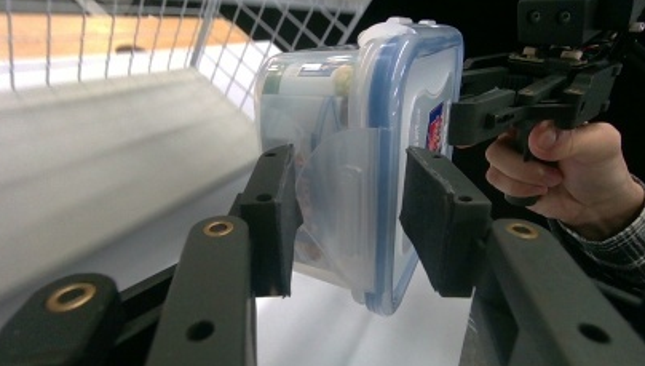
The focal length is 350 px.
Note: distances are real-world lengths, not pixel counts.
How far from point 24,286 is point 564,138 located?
32.5 cm

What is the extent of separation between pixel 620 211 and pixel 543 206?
0.049 meters

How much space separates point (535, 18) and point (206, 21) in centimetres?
33.2

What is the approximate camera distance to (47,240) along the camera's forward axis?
0.726 feet

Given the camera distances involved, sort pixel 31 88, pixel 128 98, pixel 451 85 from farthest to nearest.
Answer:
1. pixel 128 98
2. pixel 31 88
3. pixel 451 85

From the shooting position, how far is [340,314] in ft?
1.032

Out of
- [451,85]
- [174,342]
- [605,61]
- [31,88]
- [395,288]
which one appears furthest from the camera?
[31,88]

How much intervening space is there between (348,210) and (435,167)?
42 mm

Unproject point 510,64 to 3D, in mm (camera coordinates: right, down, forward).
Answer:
(127, -80, 231)

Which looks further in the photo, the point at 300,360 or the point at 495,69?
the point at 300,360

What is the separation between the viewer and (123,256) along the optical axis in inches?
9.95

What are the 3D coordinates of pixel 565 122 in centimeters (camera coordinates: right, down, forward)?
(12.8, -3.2, 17.8)

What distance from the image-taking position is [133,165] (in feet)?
0.956

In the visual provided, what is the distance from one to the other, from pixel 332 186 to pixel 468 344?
1.110 feet

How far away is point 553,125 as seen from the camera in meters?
0.195

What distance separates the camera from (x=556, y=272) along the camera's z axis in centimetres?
6.1

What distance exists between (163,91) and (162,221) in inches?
6.32

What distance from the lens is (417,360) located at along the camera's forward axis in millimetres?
324

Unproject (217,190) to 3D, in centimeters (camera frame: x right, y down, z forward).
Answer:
(-10.2, 0.8, 34.0)

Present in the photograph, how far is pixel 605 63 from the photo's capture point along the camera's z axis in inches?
8.17

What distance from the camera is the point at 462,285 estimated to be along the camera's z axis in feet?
0.281

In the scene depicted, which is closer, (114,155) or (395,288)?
(395,288)

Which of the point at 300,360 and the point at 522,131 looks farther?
the point at 300,360
